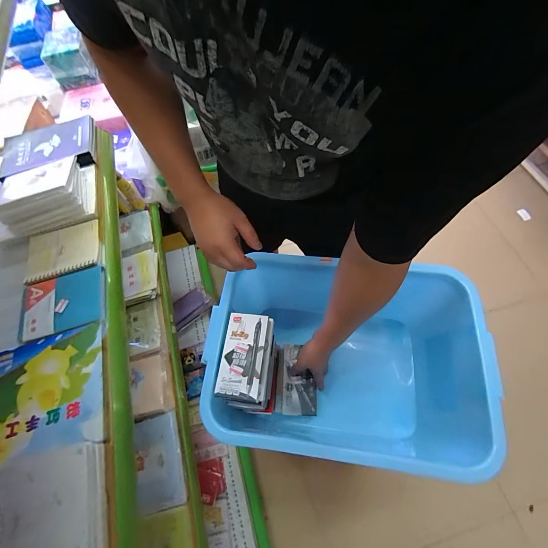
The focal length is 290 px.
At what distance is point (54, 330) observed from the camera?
49.2cm

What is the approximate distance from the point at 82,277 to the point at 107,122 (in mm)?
823

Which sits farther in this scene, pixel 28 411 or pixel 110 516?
pixel 28 411

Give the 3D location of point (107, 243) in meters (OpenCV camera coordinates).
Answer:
(-0.336, -0.062, 0.580)

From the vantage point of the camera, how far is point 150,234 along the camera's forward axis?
0.910 metres

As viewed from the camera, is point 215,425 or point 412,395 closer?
point 215,425

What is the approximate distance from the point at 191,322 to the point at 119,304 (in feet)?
1.885

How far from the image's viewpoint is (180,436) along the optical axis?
0.662m

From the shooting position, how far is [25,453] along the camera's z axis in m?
0.405

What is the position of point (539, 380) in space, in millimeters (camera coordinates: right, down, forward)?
(1434, 575, 1558)

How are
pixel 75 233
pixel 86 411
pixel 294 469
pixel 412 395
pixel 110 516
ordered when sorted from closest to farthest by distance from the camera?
pixel 110 516, pixel 86 411, pixel 75 233, pixel 412 395, pixel 294 469

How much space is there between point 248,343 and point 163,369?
0.316 meters

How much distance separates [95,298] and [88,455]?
24.4cm

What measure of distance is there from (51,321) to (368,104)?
0.573m

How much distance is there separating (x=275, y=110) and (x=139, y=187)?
2.794 feet

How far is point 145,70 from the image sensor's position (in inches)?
14.03

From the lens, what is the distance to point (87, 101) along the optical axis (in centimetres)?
111.1

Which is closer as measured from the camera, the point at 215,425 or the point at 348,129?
the point at 348,129

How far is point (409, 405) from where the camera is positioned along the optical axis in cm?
66.8

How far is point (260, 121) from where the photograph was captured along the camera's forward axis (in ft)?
1.051

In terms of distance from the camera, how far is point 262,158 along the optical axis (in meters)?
0.342

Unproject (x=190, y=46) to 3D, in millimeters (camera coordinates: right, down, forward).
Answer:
(-67, -182, 231)

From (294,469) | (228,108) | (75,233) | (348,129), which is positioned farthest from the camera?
(294,469)
